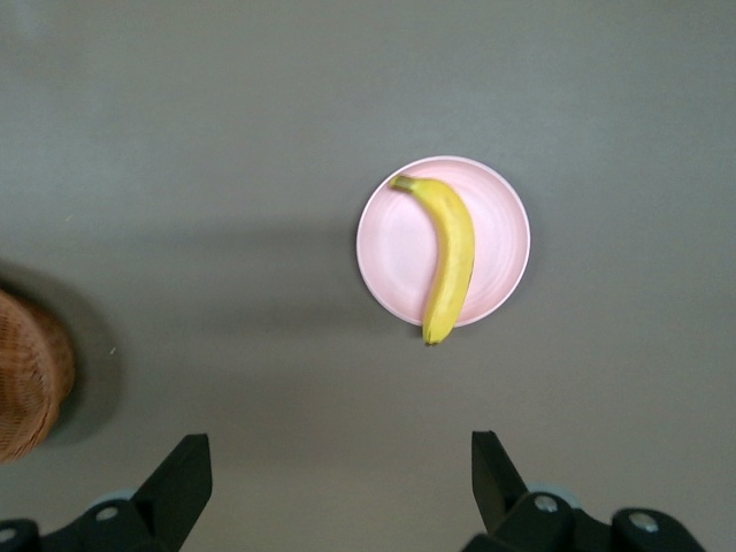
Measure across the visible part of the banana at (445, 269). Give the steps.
True span ≈ 16.2 cm
Edges: (425, 178), (457, 321)
Apparent span = √((457 − 425)² + (321 − 178)²) = 147 px
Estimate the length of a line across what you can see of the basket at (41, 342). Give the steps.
True span ≈ 17.2 cm
Edges: (37, 306), (37, 444)
Apparent span = 444 − 306 = 138 px
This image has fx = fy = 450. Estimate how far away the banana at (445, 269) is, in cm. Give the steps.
Depth = focal length × true span / apparent span = 450 × 16.2 / 147 = 49.6 cm
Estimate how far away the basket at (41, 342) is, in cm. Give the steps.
Depth = focal length × true span / apparent span = 450 × 17.2 / 138 = 56.1 cm
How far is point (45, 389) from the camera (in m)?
0.53
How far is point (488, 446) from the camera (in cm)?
13.3
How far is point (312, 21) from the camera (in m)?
0.50
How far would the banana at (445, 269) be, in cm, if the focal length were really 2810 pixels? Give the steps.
Depth = focal length × true span / apparent span = 2810 × 16.2 / 147 = 309.7 cm
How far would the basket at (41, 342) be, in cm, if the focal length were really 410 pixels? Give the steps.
Depth = focal length × true span / apparent span = 410 × 17.2 / 138 = 51.1 cm
